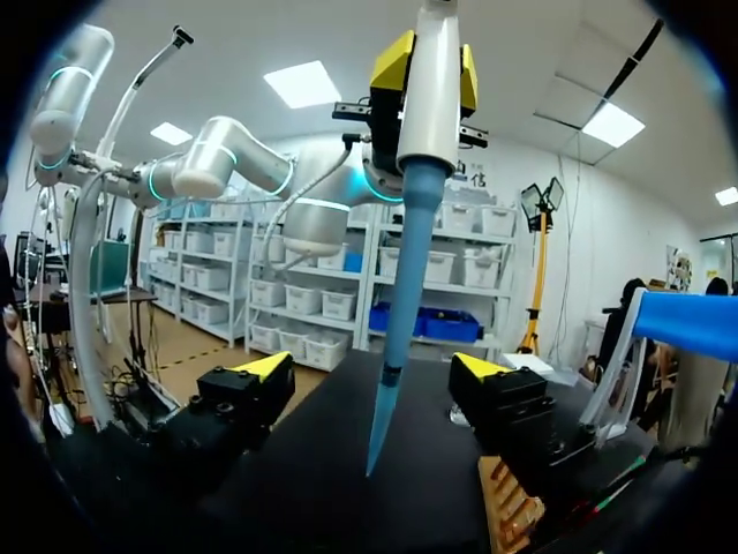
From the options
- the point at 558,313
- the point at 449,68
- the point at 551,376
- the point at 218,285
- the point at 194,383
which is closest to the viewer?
the point at 449,68

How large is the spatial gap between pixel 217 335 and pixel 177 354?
2.511ft

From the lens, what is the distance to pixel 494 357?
1905 mm

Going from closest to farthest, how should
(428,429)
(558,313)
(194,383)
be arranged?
(428,429), (194,383), (558,313)

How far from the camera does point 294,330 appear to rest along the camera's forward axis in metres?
2.203

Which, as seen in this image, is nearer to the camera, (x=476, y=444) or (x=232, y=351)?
(x=476, y=444)

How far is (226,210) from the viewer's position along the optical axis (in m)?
2.284

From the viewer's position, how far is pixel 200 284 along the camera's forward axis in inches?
94.38

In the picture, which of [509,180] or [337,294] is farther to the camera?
[509,180]

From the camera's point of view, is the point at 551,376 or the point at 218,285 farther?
the point at 218,285

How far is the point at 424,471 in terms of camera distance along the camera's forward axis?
9.11 inches

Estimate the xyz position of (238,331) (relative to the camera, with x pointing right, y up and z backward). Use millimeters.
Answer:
(-1501, -683, -2331)

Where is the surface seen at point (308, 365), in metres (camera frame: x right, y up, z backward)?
(-0.587, -0.852, -2.007)

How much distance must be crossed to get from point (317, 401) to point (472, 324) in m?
1.534

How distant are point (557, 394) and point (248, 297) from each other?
2.423m

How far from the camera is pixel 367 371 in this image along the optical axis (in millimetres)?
573

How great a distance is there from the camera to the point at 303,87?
68.56 inches

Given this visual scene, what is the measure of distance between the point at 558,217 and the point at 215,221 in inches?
150.20

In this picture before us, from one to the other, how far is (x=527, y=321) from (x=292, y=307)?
2294 mm

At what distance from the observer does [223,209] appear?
7.577 ft

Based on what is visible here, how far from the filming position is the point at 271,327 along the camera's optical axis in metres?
2.164

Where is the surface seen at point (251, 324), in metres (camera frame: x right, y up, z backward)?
(-1.199, -0.539, -2.139)

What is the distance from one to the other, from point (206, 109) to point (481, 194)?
10.903 ft
